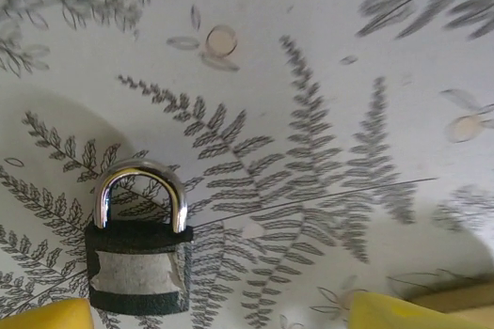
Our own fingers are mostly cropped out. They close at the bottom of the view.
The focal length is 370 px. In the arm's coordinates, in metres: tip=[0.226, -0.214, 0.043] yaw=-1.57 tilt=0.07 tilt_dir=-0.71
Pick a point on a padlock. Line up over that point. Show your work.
Padlock: pixel (137, 253)
Where the gripper would land: (216, 250)
Offset right in the picture ≈ -0.023 m
Offset up in the picture ≈ 0.008 m
Picture right, in the arm's axes = (cos(yaw), sin(yaw)) = (cos(-1.57), sin(-1.57)) = (0.001, -1.000)
Picture up, in the arm's axes = (-sin(yaw), cos(yaw)) = (1.000, 0.001)
Move = offset right × picture right + offset up × picture up = -0.023 × (0.001, -1.000) + 0.008 × (1.000, 0.001) = (0.008, 0.023) m
Goal = tip + move = (0.226, -0.214) + (0.008, 0.023) = (0.234, -0.191) m
Distance to move = √(0.008² + 0.023²) = 0.024 m
Already lined up (within 0.02 m)? 0.024 ≥ 0.02, so no
